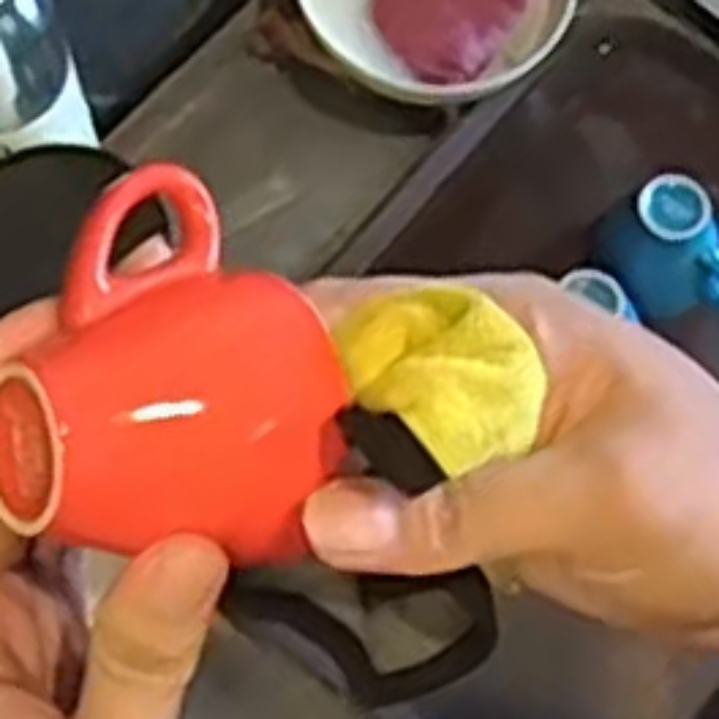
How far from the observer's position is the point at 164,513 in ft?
1.030

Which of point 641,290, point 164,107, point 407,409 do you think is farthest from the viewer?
point 164,107

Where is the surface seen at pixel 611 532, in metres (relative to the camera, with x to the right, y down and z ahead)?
(0.051, 0.035, 0.313)

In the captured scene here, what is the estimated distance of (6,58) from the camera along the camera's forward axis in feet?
2.106

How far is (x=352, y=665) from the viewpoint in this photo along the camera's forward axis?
35.1 centimetres

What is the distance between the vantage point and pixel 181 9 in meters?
0.839

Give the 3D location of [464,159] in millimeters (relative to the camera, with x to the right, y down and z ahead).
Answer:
(56, -107, 838)

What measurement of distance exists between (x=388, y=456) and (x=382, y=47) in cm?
54.0

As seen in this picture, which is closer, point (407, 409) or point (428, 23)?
point (407, 409)

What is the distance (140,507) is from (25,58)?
380 mm

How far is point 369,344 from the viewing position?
0.314m

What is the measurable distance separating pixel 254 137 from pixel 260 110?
0.015 m

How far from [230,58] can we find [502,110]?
6.13 inches

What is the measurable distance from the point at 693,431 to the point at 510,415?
5.1 centimetres

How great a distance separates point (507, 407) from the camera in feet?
0.992

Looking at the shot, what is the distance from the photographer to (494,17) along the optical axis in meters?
0.802

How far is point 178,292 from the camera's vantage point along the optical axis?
12.95 inches

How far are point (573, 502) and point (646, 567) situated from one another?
1.02 inches

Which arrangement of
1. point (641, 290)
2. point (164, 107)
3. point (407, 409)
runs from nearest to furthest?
point (407, 409), point (641, 290), point (164, 107)

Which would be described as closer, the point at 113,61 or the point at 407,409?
the point at 407,409

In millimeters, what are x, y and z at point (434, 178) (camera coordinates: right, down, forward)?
(40, -97, 841)

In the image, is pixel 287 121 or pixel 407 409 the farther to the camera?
pixel 287 121

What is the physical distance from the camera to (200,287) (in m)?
0.331
